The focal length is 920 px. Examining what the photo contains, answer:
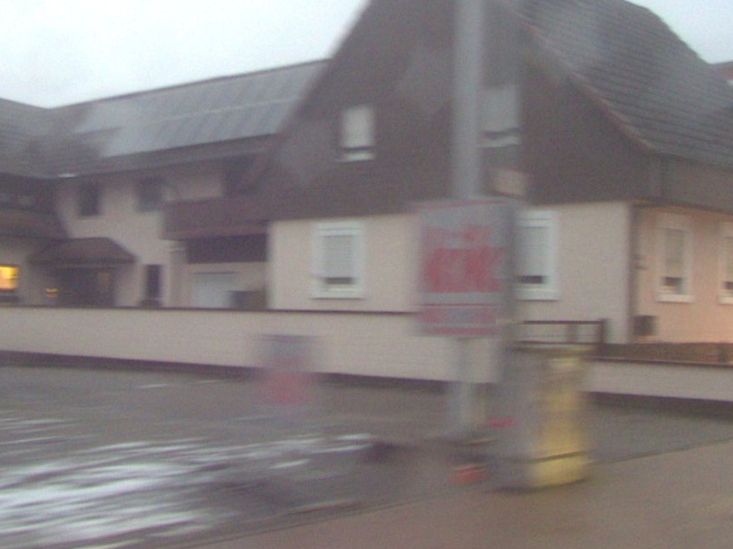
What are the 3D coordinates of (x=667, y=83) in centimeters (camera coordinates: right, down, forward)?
(596, -374, 2059)

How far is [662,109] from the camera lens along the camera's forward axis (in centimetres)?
1895

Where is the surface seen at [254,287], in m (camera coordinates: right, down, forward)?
(-2.73, 0.31, 22.03)

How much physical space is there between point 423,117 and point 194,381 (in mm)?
7341

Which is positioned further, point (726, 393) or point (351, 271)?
point (351, 271)

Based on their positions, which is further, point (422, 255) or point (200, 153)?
point (200, 153)

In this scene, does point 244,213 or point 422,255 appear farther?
point 244,213

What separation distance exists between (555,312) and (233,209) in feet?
34.3

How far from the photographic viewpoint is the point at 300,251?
69.1 ft

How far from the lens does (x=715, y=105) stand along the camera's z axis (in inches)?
853

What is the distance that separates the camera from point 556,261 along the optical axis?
60.1 ft

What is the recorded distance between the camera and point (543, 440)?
7.53 m

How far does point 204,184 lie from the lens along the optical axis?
89.6 ft

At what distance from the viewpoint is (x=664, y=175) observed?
17.4 metres

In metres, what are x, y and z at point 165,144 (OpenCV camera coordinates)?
(-6.08, -3.84, 27.34)

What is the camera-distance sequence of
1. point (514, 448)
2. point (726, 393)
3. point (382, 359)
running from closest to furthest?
point (514, 448) < point (726, 393) < point (382, 359)

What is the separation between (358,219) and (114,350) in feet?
19.6

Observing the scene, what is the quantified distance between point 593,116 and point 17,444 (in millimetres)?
13526

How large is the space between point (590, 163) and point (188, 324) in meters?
8.06

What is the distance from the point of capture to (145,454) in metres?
8.13

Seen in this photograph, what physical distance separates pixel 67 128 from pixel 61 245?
4.56m

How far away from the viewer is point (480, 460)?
8.13m

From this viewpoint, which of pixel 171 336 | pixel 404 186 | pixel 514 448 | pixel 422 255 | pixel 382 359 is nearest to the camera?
pixel 514 448
